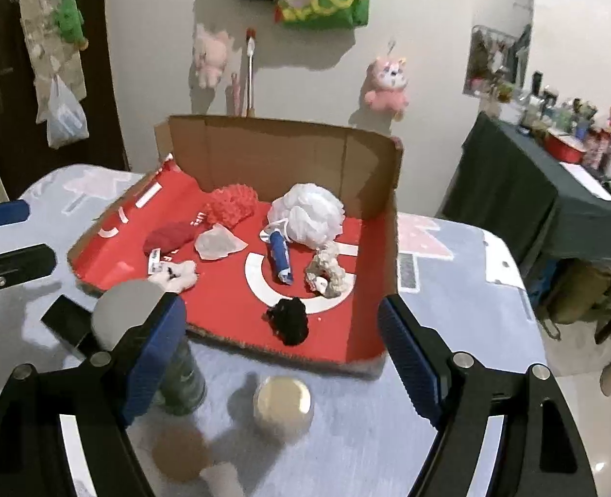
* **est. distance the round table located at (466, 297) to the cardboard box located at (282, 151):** 32.1 cm.
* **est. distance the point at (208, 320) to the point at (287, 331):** 8.7 cm.
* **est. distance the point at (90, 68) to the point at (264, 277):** 151.2 cm.
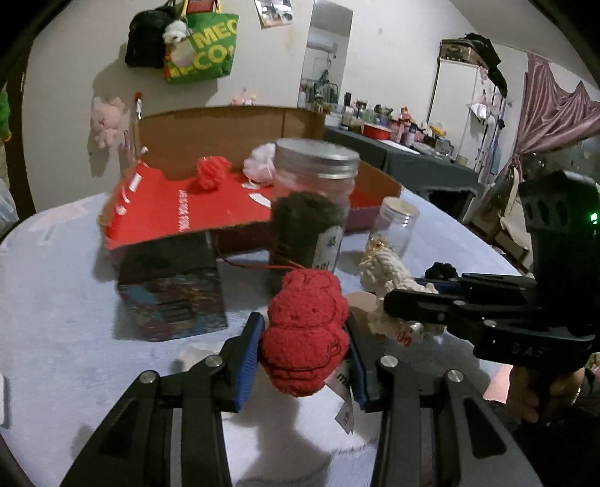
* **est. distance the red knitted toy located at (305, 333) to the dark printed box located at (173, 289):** 8.6 cm.
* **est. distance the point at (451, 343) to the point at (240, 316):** 19.5 cm.
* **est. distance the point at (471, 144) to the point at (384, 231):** 206.4 cm.
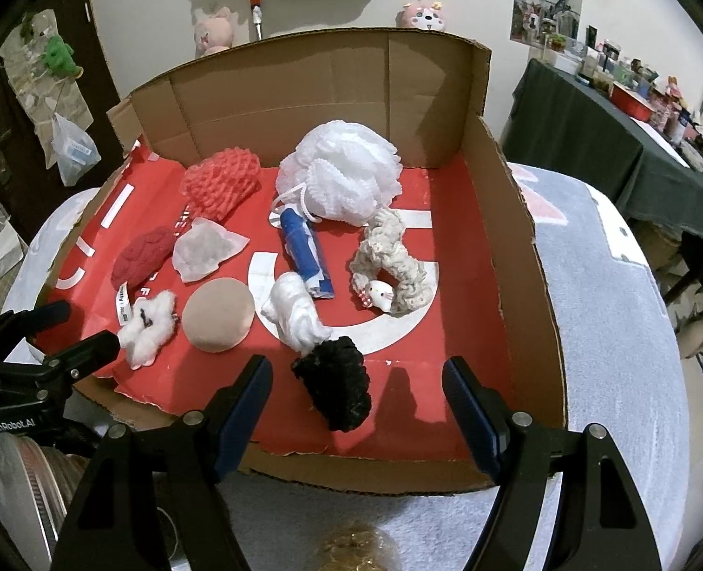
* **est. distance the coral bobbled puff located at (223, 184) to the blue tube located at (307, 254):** 10.3 cm.
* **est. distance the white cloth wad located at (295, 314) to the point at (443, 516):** 14.0 cm.
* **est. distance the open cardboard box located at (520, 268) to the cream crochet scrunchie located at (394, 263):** 6.8 cm.
